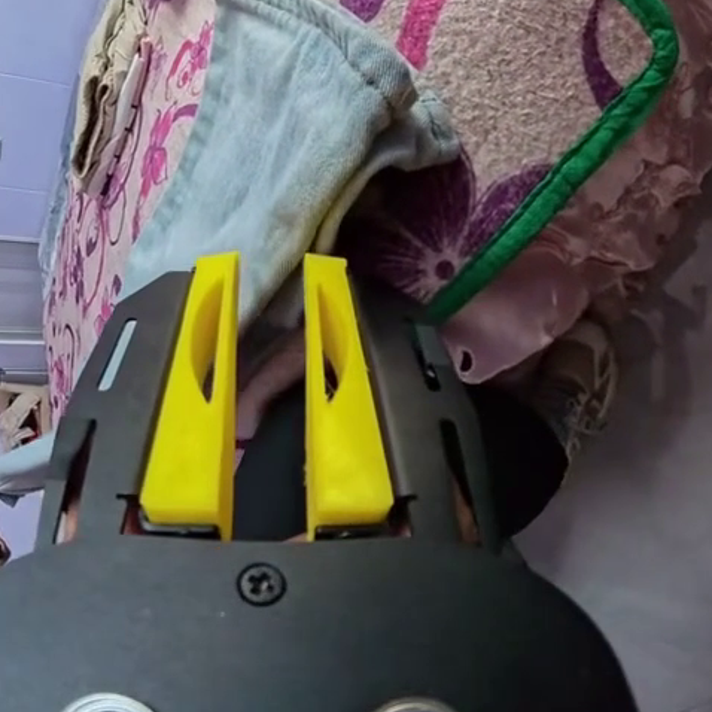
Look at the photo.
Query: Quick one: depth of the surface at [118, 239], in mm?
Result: 525 mm
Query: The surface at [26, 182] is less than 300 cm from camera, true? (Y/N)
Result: Y
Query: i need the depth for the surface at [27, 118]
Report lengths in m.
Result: 1.086 m
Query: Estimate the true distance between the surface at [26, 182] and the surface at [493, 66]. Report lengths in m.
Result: 1.911 m
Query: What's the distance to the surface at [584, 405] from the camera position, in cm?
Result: 55.2 cm
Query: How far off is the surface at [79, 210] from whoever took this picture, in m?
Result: 0.766 m
